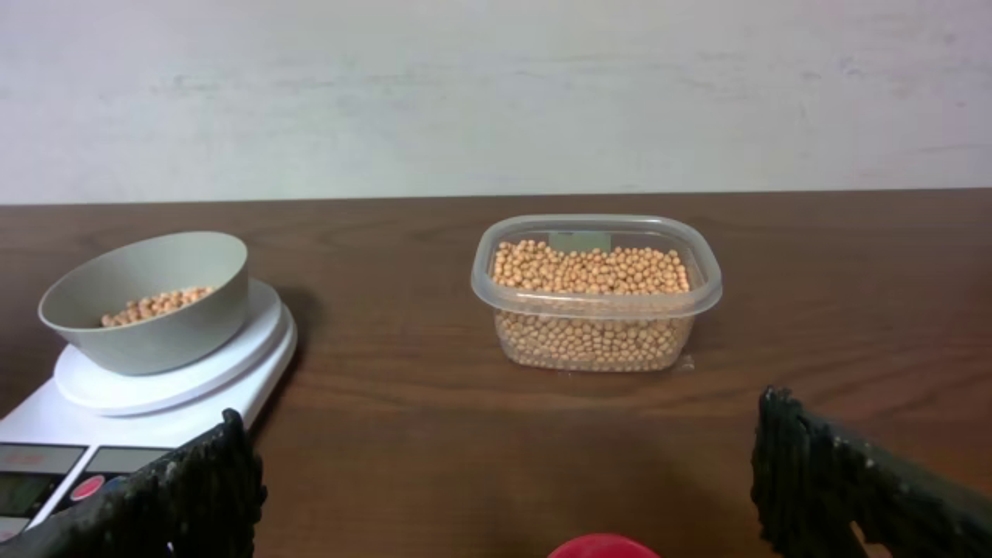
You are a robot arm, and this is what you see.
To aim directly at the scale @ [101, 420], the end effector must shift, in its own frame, down.
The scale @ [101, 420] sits 31.6 cm from the gripper's fingertips.
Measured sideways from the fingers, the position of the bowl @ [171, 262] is 24.0 cm to the left.
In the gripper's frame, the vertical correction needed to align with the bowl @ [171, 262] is 7.4 cm down.
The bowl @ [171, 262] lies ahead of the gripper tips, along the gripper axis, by 26.9 cm.
